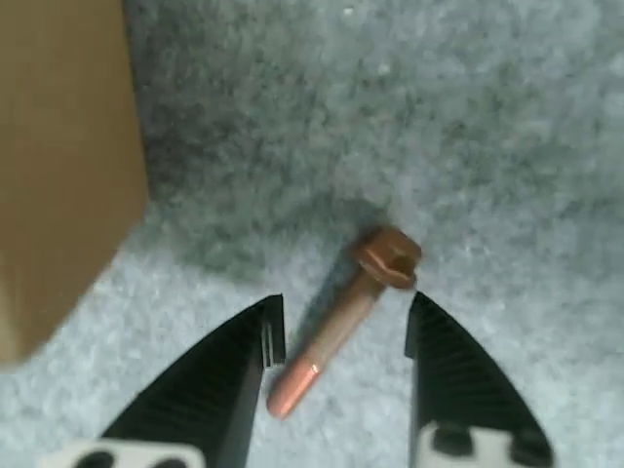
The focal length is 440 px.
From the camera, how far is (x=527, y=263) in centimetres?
13.6

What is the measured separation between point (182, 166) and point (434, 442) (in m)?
0.088

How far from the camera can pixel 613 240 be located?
135 millimetres

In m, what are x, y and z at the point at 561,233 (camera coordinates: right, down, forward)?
(0.075, 0.000, 0.133)

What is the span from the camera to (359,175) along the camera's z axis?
0.399 ft

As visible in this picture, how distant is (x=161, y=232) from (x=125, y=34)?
0.168ft

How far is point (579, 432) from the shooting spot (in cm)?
16.6

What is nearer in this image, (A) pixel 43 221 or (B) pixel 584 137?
(A) pixel 43 221

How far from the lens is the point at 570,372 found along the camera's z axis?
155 mm

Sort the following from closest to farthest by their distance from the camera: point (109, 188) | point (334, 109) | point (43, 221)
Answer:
point (43, 221) → point (109, 188) → point (334, 109)

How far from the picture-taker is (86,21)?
8.3 cm

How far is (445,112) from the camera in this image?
11.6 centimetres

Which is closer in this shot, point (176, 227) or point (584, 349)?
point (176, 227)

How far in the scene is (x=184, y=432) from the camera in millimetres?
80

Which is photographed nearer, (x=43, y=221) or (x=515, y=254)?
(x=43, y=221)

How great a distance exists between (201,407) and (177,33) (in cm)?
8.5

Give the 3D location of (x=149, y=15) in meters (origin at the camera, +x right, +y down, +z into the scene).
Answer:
(-0.038, -0.052, 0.104)

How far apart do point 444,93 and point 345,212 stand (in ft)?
0.133

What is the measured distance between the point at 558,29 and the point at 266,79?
74 millimetres

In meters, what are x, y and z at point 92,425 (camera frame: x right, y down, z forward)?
(-0.076, 0.066, 0.153)

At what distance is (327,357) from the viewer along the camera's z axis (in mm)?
137

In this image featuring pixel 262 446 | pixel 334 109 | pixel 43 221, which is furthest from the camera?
pixel 262 446

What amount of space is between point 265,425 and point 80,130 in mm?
119
